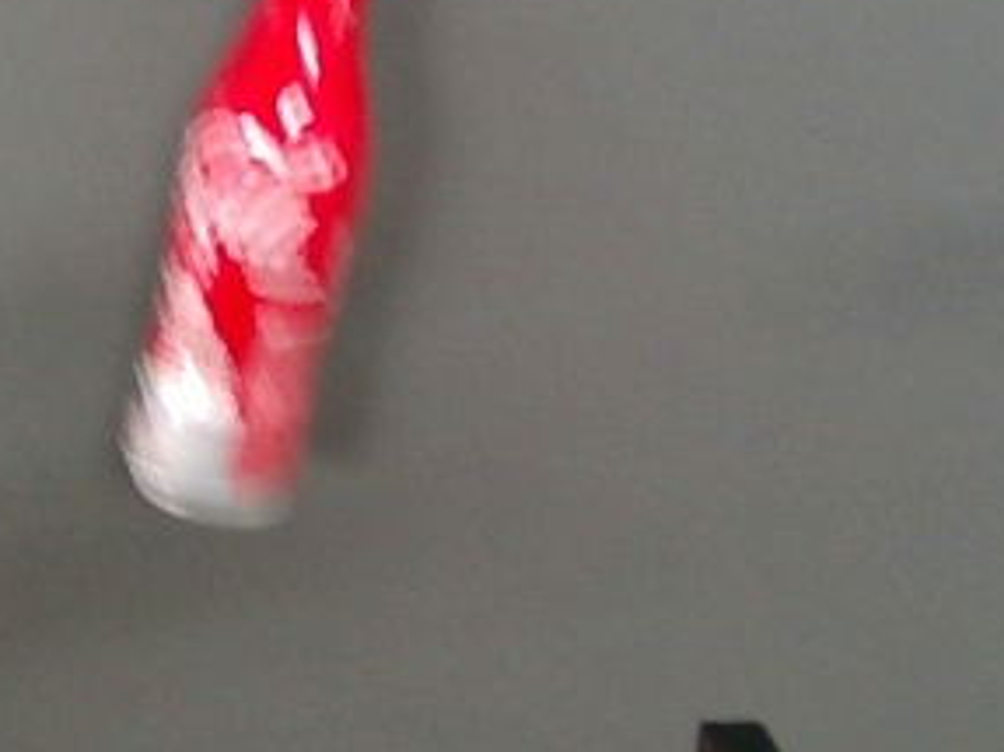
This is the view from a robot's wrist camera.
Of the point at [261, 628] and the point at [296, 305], the point at [261, 628] is lower.
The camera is 41 centimetres above the table.
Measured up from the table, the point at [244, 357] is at 3 centimetres.
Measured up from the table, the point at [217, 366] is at 3 centimetres.
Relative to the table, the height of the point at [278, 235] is 4 centimetres.
